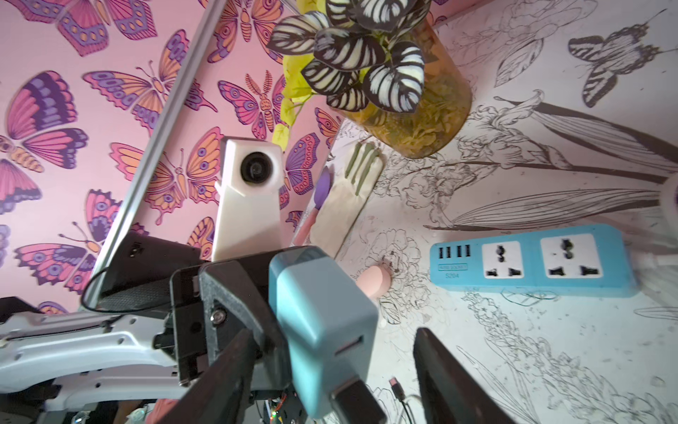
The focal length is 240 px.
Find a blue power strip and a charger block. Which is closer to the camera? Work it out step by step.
Blue power strip: pixel (531, 261), depth ≈ 21.7 cm
Charger block: pixel (323, 322), depth ≈ 7.9 cm
Compare the depths: 7.9 < 21.7
Answer: charger block
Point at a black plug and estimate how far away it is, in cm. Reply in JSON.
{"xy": [352, 398], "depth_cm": 8.6}
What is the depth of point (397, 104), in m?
0.227
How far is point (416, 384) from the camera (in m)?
0.290
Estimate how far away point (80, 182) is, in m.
0.531
